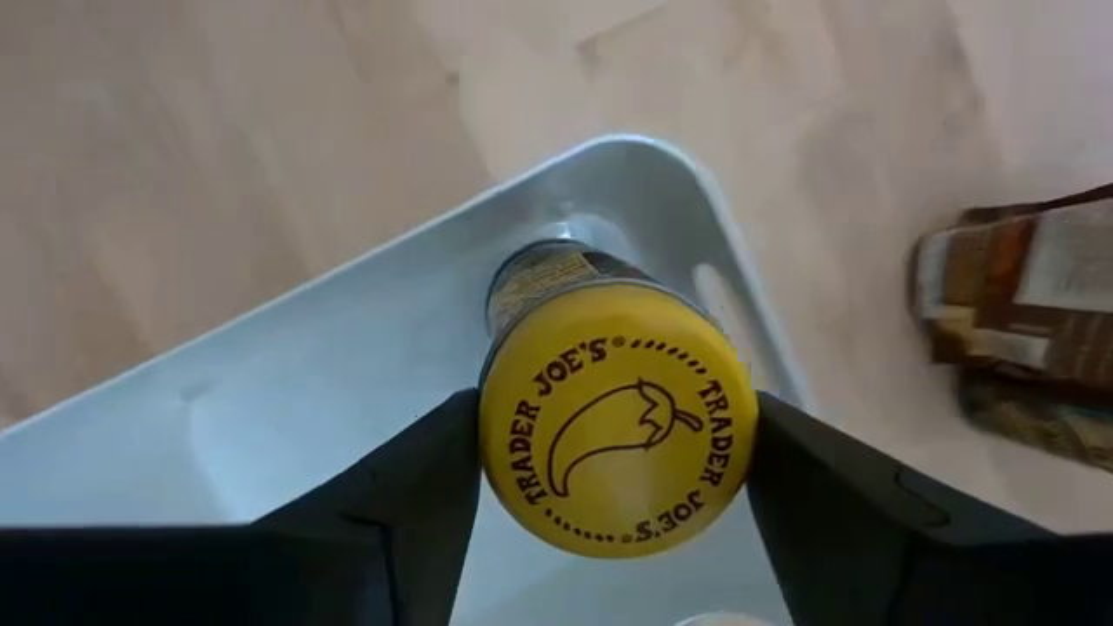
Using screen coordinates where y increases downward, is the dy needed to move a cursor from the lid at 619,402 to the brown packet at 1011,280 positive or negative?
negative
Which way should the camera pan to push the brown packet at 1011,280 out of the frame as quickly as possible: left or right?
left
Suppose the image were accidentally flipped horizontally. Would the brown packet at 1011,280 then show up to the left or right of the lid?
left
